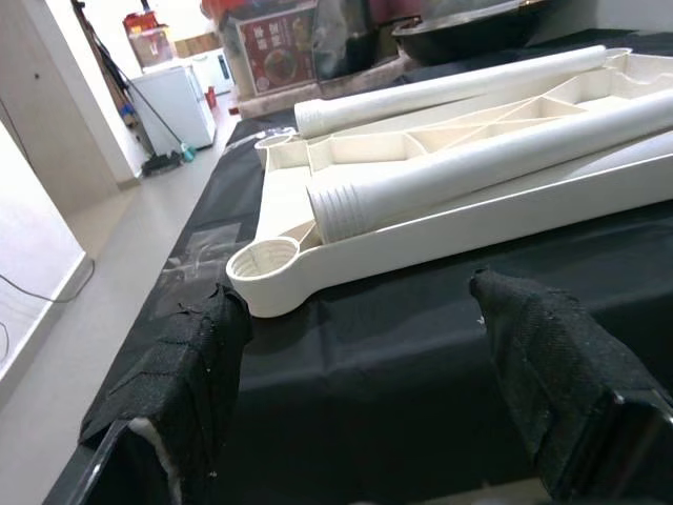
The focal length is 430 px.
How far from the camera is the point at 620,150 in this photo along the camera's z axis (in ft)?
0.97

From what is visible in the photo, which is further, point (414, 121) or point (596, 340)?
point (414, 121)

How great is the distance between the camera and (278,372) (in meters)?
0.25

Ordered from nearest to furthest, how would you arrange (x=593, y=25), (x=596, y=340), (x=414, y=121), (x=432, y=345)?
1. (x=596, y=340)
2. (x=432, y=345)
3. (x=414, y=121)
4. (x=593, y=25)

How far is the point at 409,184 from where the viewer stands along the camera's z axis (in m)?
0.28

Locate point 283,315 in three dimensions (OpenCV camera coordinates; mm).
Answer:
(-39, 43, 299)

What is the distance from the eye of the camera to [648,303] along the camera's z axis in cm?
23.4

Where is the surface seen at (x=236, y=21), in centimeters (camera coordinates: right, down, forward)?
(-27.3, -61.1, 111.9)

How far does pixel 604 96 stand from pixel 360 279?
0.43 metres

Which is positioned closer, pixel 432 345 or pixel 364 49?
pixel 432 345

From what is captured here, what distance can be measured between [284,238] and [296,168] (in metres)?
0.28

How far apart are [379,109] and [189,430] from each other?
53.5cm

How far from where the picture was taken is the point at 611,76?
53.0 cm

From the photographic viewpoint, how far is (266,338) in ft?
0.93

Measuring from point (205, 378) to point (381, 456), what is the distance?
0.679 ft

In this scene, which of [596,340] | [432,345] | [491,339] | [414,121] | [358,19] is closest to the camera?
[596,340]

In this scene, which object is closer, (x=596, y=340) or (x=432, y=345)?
(x=596, y=340)

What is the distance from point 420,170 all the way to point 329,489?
0.21 metres

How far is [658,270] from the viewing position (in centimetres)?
25.0

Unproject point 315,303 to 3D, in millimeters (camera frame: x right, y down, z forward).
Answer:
(-17, 36, 303)

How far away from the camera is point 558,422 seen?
0.228ft

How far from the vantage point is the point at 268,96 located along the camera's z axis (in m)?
1.21

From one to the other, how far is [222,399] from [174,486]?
0.062ft
